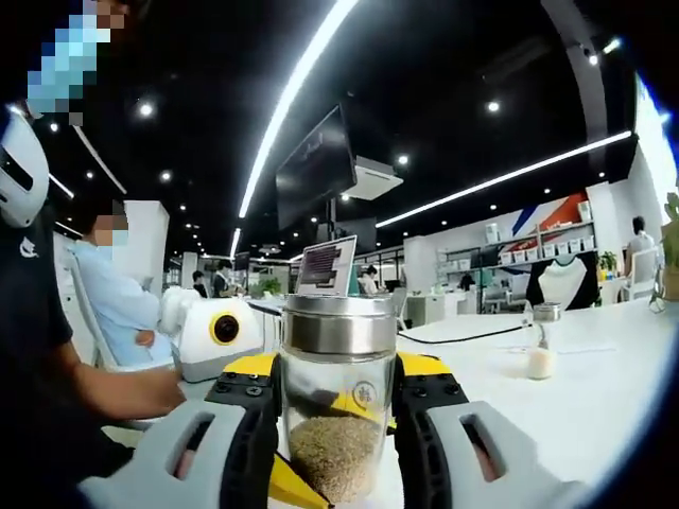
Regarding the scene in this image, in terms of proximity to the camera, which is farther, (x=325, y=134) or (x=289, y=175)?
(x=289, y=175)

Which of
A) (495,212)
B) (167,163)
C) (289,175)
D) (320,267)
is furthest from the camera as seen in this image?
(495,212)

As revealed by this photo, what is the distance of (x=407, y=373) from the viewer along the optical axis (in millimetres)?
81

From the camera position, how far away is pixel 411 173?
3.790m

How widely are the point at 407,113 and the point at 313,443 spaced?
3143 millimetres

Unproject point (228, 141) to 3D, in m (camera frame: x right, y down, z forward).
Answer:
(-1.623, -1.690, 2.773)

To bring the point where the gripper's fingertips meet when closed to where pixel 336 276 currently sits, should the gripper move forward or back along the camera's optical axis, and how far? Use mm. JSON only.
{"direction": "forward", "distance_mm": 685}

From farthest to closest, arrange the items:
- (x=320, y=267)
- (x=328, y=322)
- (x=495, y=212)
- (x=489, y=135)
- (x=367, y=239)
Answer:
(x=495, y=212)
(x=489, y=135)
(x=367, y=239)
(x=320, y=267)
(x=328, y=322)

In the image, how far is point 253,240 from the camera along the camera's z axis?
21.694 ft

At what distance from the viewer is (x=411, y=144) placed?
9.904ft

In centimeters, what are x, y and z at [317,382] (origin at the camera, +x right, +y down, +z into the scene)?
(-0.8, 5.1, 7.9)

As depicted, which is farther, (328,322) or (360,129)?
(360,129)

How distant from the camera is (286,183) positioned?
105.4 centimetres

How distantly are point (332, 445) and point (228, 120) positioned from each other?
328.0cm

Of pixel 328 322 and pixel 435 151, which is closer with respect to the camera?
pixel 328 322

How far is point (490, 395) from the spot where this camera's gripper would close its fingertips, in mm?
273

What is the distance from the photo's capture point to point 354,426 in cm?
7.8

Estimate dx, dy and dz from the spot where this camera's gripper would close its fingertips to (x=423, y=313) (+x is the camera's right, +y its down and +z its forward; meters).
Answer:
(1.402, 0.909, 3.239)

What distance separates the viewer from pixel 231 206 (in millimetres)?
4790

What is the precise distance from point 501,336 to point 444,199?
3860 mm

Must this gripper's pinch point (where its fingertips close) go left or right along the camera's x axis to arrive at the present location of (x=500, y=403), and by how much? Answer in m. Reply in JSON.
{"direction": "right", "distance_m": 0.206}

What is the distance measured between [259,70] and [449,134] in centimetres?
264.7

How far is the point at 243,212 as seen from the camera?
4.697m

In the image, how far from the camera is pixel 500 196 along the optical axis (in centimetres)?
409.7

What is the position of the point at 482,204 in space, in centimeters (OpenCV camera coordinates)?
(355.1, -122.4, 455.3)

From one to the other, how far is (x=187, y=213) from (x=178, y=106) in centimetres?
372.7

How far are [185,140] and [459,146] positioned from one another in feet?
14.065
